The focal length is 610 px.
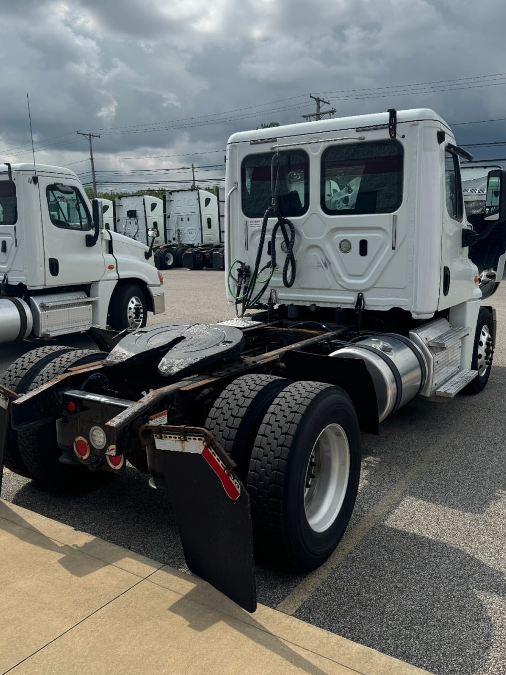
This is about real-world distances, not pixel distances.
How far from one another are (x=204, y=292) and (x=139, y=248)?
6844 mm

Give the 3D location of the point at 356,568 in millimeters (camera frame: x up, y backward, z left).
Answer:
(-1247, -3420, -561)

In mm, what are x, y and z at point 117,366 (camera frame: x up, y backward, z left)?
(-188, -4048, 892)

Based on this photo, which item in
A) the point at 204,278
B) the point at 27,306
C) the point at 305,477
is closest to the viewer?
the point at 305,477

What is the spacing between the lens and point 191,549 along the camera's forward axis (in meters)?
2.94

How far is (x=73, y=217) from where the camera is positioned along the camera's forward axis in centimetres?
931

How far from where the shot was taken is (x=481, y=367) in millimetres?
7001

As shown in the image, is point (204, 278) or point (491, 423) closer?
point (491, 423)

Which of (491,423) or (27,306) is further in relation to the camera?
(27,306)

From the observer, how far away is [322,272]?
5862 millimetres

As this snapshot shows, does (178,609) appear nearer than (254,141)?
Yes

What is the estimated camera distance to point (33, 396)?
11.9ft

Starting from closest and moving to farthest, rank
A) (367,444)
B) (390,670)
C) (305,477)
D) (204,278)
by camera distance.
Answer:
(390,670), (305,477), (367,444), (204,278)

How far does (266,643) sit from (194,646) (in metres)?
0.31

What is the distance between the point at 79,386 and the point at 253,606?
6.16 ft

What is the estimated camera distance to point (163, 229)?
94.6 feet

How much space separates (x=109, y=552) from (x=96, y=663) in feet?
3.02

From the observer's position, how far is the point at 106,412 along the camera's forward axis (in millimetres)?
3510

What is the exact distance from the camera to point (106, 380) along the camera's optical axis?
411cm

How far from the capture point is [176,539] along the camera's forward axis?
12.1ft

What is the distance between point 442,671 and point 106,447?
1918mm

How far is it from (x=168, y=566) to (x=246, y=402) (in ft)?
3.20

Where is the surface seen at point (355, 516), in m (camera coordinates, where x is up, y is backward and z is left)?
(-1.15, -4.06, -0.66)
